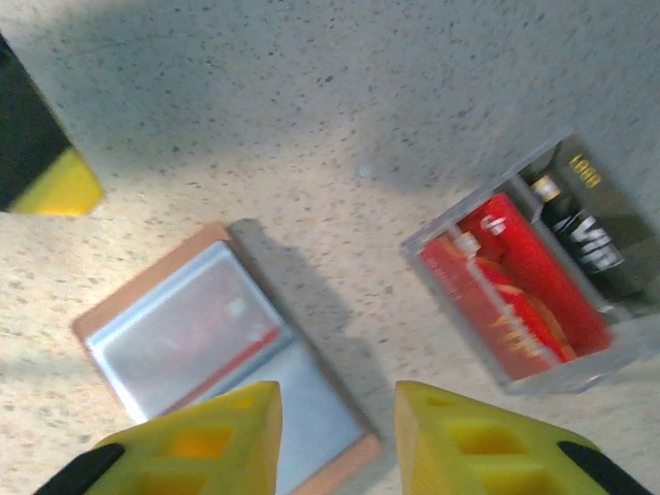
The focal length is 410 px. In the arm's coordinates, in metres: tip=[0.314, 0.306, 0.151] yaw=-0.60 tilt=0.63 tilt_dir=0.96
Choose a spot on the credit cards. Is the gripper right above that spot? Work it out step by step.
Credit cards: pixel (516, 299)
Where the gripper would land: (335, 353)
Error right in the picture ≈ 0.085 m
Error up in the picture ≈ 0.028 m
Picture right, in the arm's axes = (cos(yaw), sin(yaw)) = (cos(-0.60), sin(-0.60)) = (0.825, -0.565)
Picture up, in the arm's axes = (-sin(yaw), cos(yaw)) = (0.565, 0.825)
Move = error right * picture right + error up * picture up = 0.085 * (0.825, -0.565) + 0.028 * (0.565, 0.825) = (0.086, -0.025) m
Goal = tip + move = (0.314, 0.306) + (0.086, -0.025) = (0.400, 0.281) m
Distance to move = sqrt(0.086^2 + (-0.025)^2) = 0.090 m
Lined up (within 0.02 m)? 0.090 >= 0.02, so no
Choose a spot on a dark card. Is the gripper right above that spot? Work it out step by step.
Dark card: pixel (593, 232)
Where the gripper would land: (335, 353)
Error right in the picture ≈ 0.119 m
Error up in the picture ≈ 0.057 m
Picture right, in the arm's axes = (cos(yaw), sin(yaw)) = (cos(-0.60), sin(-0.60)) = (0.825, -0.565)
Picture up, in the arm's axes = (-sin(yaw), cos(yaw)) = (0.565, 0.825)
Move = error right * picture right + error up * picture up = 0.119 * (0.825, -0.565) + 0.057 * (0.565, 0.825) = (0.130, -0.020) m
Goal = tip + move = (0.314, 0.306) + (0.130, -0.020) = (0.444, 0.286) m
Distance to move = sqrt(0.130^2 + (-0.020)^2) = 0.132 m
Lined up (within 0.02 m)? 0.132 >= 0.02, so no
